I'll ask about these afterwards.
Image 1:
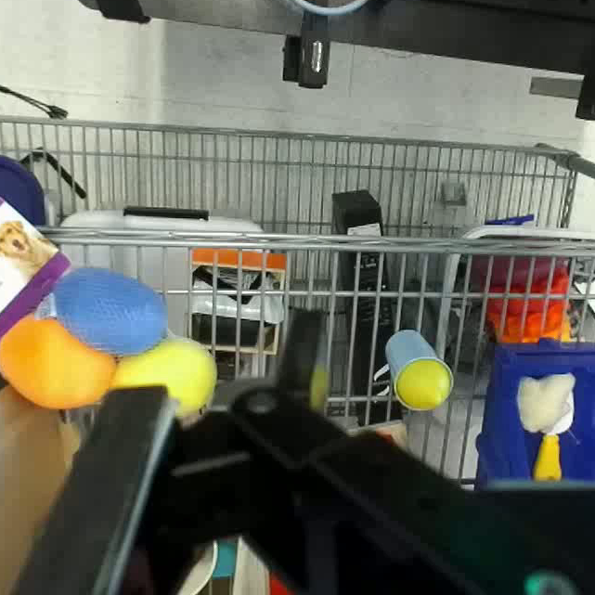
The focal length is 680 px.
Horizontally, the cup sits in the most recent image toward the right.
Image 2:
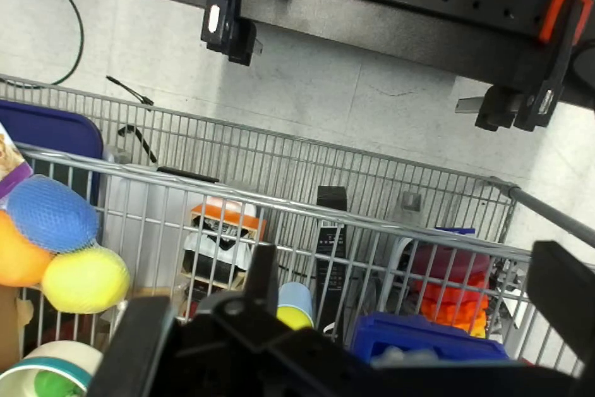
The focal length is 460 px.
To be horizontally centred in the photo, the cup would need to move right.
